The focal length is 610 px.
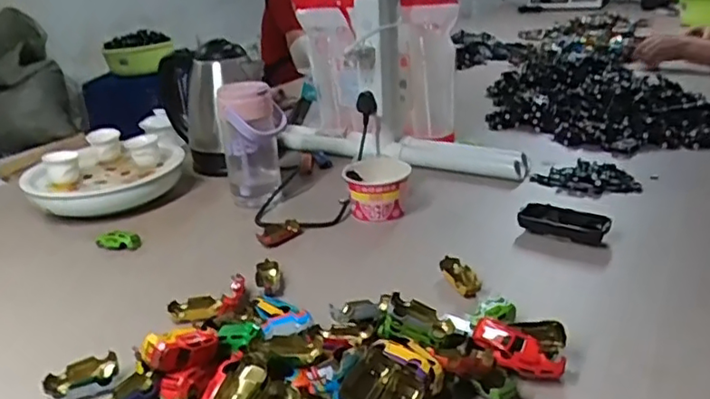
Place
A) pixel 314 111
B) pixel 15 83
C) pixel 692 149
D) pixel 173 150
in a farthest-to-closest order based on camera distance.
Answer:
pixel 15 83, pixel 314 111, pixel 173 150, pixel 692 149

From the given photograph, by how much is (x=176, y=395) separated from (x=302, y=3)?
0.805 metres

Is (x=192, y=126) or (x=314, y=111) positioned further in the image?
(x=314, y=111)

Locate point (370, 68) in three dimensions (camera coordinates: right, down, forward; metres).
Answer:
(0.025, -0.210, 0.981)

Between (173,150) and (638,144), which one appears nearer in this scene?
(638,144)

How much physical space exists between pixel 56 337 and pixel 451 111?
2.415 ft

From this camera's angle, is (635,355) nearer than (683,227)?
Yes

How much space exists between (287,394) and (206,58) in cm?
72.1

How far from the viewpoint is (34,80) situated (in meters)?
2.294

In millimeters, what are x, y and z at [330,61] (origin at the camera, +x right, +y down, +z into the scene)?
(-46, -254, 1124)

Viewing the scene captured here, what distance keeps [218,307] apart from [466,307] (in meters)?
0.275

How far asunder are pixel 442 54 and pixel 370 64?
6.12 inches

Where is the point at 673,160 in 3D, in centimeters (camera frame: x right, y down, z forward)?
(43.0, -5.3, 82.5)

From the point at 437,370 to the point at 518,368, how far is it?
87 mm

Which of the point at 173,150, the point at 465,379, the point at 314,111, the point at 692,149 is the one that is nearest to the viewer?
the point at 465,379

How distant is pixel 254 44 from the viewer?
270.4 centimetres

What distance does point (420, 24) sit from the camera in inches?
40.51

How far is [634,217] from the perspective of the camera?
723mm

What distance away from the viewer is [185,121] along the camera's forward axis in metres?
1.128

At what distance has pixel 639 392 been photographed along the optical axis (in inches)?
20.98

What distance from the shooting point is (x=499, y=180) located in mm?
898

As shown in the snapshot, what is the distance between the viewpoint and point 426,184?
93.5cm

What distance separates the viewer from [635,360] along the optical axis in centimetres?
55.3
